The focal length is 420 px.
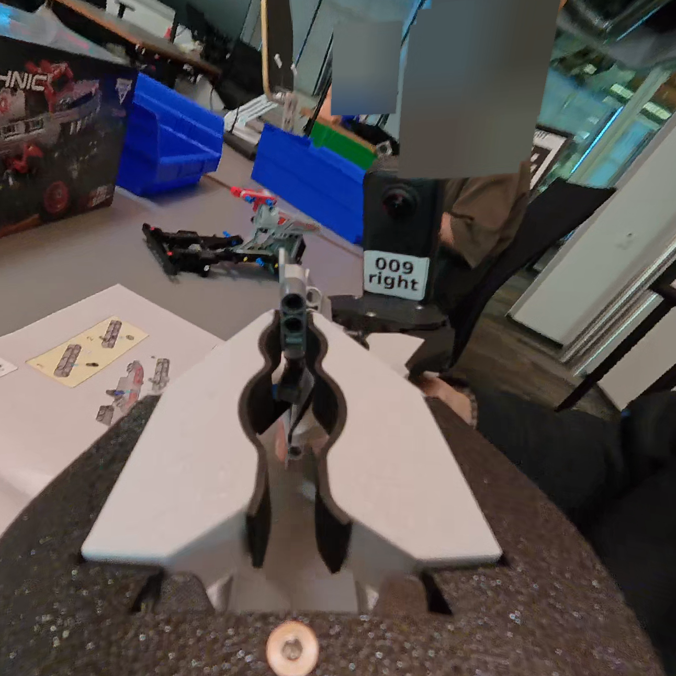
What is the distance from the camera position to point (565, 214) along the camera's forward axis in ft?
4.36

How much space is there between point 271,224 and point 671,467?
39.9cm

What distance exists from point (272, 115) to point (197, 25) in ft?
10.04

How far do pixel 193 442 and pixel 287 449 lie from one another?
0.319ft

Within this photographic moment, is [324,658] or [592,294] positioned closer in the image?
[324,658]

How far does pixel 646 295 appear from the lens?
3720mm

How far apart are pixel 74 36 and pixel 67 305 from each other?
257 mm

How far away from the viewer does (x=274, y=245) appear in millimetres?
489

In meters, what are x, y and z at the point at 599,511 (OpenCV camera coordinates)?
(0.197, 0.136, 0.341)

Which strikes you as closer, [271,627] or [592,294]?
[271,627]

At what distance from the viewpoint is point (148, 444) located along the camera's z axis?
0.08m

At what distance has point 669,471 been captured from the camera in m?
0.33

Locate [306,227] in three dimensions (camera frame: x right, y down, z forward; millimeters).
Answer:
(-41, -121, 477)

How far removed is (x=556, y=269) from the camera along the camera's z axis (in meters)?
4.07

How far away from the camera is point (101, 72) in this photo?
1.151 ft

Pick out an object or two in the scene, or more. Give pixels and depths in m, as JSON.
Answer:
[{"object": "grey lego sub-assembly", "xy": [293, 310], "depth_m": 0.122}, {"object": "black truck chassis", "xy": [206, 250], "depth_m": 0.426}]

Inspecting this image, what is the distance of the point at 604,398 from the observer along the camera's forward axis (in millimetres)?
3616
